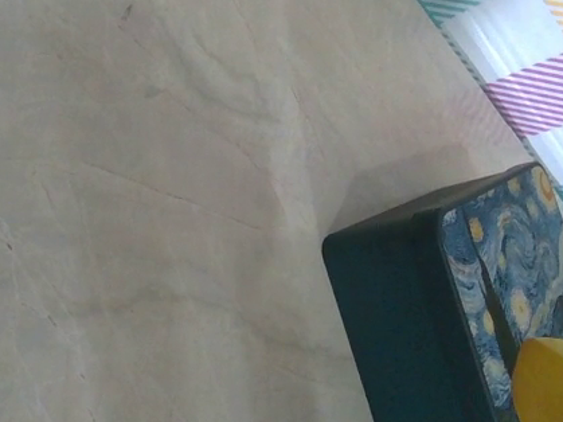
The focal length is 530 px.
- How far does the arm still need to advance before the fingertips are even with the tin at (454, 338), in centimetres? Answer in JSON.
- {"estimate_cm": 12.4}
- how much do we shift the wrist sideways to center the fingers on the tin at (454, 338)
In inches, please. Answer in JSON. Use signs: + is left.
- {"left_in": -4.0}
